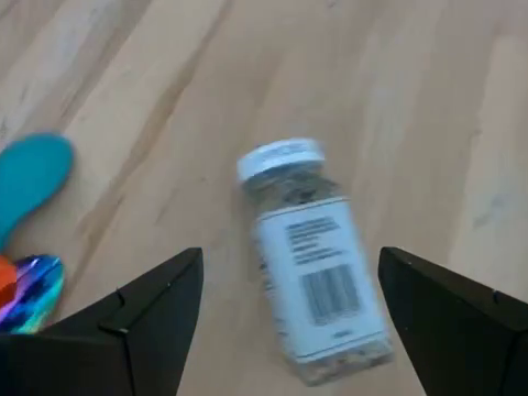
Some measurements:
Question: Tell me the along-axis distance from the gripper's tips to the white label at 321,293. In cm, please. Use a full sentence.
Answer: For the fingertips to be even with the white label at 321,293, the arm must advance 2.9 cm.

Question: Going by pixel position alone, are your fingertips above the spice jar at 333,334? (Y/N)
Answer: Y.

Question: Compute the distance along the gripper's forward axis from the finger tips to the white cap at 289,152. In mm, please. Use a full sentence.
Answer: The remaining forward travel before the fingers are even with the white cap at 289,152 is 70 mm.

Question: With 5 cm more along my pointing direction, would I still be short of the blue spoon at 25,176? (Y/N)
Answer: Y

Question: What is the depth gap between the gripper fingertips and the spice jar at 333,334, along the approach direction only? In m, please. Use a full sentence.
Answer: Measured along the approach axis, the fingertips are short of the spice jar at 333,334 by 0.020 m.

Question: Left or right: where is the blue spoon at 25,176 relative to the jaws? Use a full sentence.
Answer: Aligning the TCP with the blue spoon at 25,176 requires a shift to the left.

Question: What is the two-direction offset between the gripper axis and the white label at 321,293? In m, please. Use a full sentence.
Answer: In the gripper's own frame, pointing the fingers straight at the white label at 321,293 calls for a shift of 0.017 m to the right and 0.033 m down.

